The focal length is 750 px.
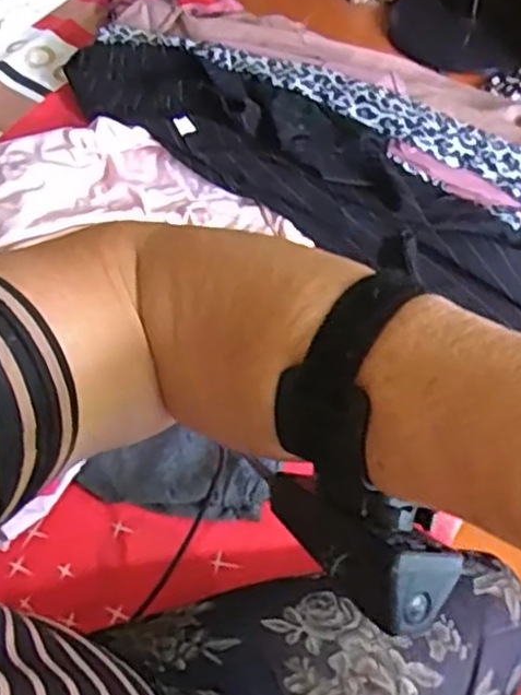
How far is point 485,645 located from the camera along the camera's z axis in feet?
1.94

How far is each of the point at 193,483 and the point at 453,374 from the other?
1.667ft

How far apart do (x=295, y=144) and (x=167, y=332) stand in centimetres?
67.1

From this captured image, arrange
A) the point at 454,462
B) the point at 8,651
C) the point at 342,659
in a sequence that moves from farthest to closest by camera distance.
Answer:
the point at 342,659 → the point at 8,651 → the point at 454,462

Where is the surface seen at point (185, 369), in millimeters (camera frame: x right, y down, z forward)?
(-29, 8, 283)

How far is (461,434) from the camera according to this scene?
21.2cm

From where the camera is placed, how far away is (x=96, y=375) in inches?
10.51

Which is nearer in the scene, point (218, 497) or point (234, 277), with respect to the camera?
point (234, 277)

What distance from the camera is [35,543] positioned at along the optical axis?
69.6 cm

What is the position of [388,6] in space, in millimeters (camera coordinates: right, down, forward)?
(366, -976, 2078)

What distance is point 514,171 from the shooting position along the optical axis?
0.91 m

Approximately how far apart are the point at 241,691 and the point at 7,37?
0.99 meters

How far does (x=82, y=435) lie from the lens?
0.27 meters

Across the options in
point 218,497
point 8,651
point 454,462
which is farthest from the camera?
point 218,497

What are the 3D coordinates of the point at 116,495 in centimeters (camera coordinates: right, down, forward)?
(-13.5, 13.6, 70.7)

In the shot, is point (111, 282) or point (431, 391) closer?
point (431, 391)

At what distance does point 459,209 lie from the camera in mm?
874

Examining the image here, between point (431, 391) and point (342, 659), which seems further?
point (342, 659)

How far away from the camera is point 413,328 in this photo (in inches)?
9.24

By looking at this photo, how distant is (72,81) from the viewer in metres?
1.03

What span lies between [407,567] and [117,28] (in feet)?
3.17

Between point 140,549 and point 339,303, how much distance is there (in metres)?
0.50

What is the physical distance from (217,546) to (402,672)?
196mm
